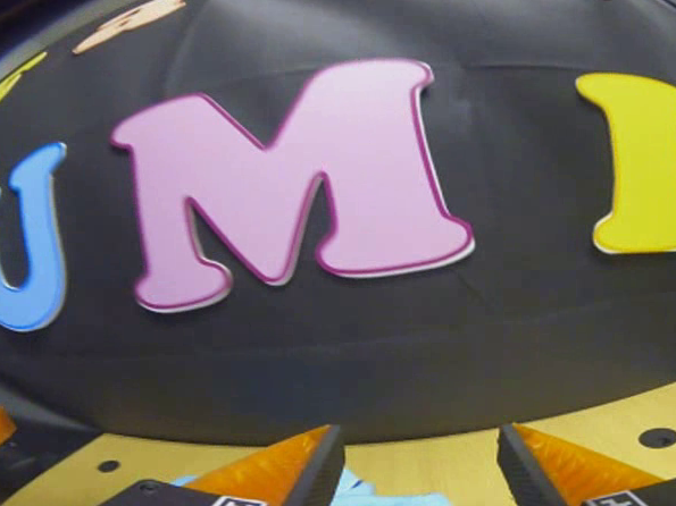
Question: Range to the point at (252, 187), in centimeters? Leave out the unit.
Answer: 35.6

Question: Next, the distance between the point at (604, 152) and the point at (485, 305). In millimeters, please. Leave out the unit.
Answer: 255

